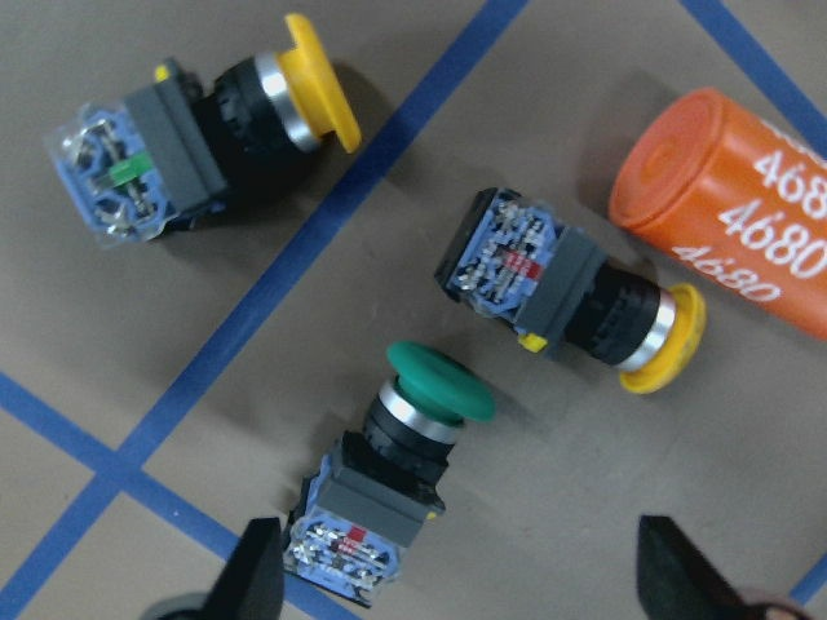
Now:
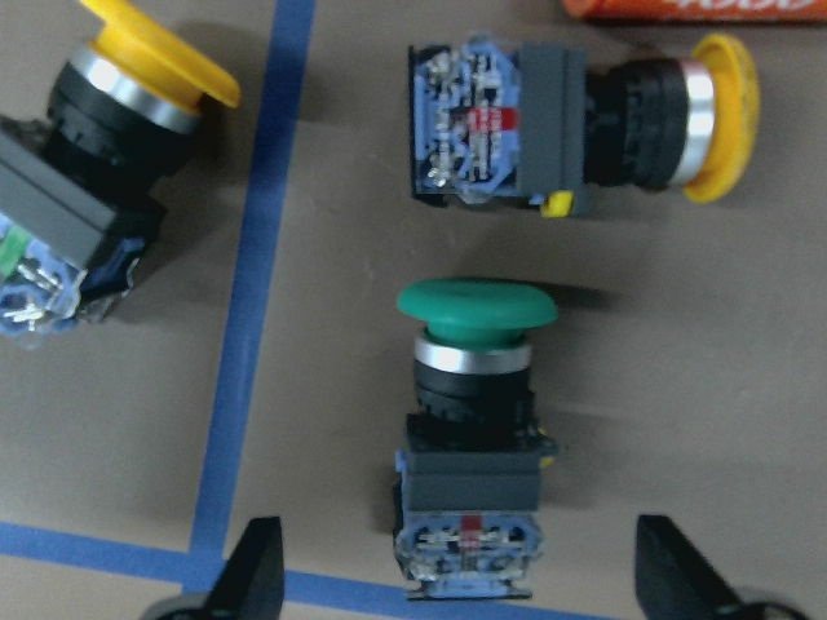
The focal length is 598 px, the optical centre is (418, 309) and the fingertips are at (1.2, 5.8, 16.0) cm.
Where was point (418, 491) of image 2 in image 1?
[330, 494]
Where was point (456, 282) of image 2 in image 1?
[434, 355]
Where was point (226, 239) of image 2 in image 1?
[282, 233]
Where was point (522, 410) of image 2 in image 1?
[436, 473]
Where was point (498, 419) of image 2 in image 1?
[415, 470]
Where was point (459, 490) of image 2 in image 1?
[360, 507]
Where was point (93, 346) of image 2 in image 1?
[132, 256]
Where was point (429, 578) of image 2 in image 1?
[304, 560]
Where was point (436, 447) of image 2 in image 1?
[359, 468]
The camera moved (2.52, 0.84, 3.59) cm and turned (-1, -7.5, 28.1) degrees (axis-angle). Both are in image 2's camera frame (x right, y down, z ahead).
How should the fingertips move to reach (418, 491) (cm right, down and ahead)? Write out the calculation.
Match in image 1: (330, 494)
Lens distortion: small
Without the rotation = (330, 494) rotated by (1, 7.5, -28.1) degrees = (500, 484)
Shift in x = 500 - 418 = 82 px
Pixels from centre = 500 - 418 = 82 px
Depth = (focal length · move right - pixels from centre · move ahead) / shift = (598 · 2.52 - 82 · 3.59) / 82 = (1506.96 - 294.38) / 82 = 1212.58 / 82 = 14.8 cm
Right of the camera = (x - centre x) · depth / focal length = (418 - 418) · 14.8 / 598 = 0.0 cm
Down from the camera = (y - centre y) · depth / focal length = (491 - 309) · 14.8 / 598 = 4.5 cm
From the fingertips = (right, down, depth) - fingertips = (0.0, 4.5, 14.8) - (1.2, 5.8, 16.0) = (-1.2, -1.3, -1.2) cm
Between the fingers? maybe
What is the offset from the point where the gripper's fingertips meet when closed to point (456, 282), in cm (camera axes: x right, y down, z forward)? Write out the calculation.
Match in image 1: (434, 355)
Lens distortion: small
Without the rotation = (434, 355) rotated by (1, 7.5, -28.1) degrees = (528, 313)
Shift in x = 528 - 456 = 72 px
Pixels from centre = 528 - 418 = 110 px
Depth = (focal length · move right - pixels from centre · move ahead) / shift = (598 · 2.52 - 110 · 3.59) / 72 = (1506.96 - 394.9) / 72 = 1112.06 / 72 = 15.4 cm
Right of the camera = (x - centre x) · depth / focal length = (456 - 418) · 15.4 / 598 = 1.0 cm
Down from the camera = (y - centre y) · depth / focal length = (282 - 309) · 15.4 / 598 = -0.7 cm
From the fingertips = (right, down, depth) - fingertips = (1.0, -0.7, 15.4) - (1.2, 5.8, 16.0) = (-0.2, -6.5, -0.6) cm
Between the fingers? no
